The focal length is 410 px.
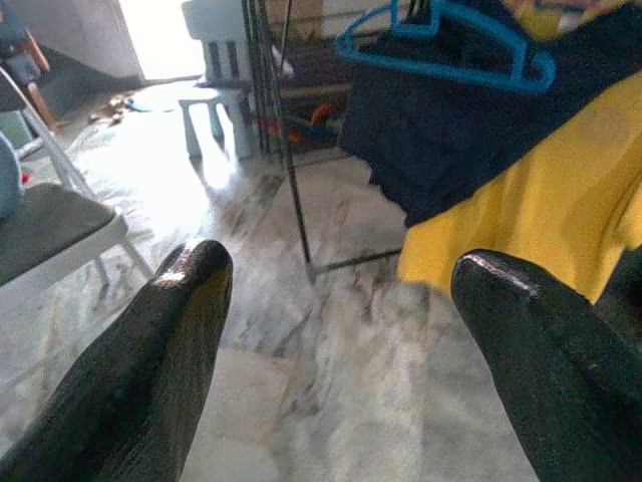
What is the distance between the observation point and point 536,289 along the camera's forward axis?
75 mm

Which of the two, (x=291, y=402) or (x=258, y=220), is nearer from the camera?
(x=291, y=402)

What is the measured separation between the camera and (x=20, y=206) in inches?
32.02

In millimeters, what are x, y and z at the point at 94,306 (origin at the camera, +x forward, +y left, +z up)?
(1100, 631, -178)

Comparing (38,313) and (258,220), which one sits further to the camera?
(258,220)

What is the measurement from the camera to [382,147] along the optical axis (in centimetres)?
68.4

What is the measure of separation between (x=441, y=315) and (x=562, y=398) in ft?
3.281

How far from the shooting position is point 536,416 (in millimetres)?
71

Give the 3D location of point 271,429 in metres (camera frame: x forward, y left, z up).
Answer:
(0.821, 0.112, -0.379)

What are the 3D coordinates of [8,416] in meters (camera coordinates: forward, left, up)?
(0.861, 0.678, -0.371)

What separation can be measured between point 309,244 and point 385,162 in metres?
0.603

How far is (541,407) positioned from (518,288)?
21 mm

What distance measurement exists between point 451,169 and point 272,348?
600 mm

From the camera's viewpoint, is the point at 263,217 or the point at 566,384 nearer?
the point at 566,384

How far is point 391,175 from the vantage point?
714 millimetres

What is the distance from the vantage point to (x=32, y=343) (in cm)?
100.7

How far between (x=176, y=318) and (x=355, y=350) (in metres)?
0.921

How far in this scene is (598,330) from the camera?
65 mm

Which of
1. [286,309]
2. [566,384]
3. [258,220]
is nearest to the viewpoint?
[566,384]

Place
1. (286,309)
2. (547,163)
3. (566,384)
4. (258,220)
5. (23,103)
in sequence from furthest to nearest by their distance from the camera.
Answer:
(258,220), (286,309), (23,103), (547,163), (566,384)

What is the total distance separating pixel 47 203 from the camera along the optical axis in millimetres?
826

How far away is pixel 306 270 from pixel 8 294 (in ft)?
2.158

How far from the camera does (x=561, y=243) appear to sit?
667 mm
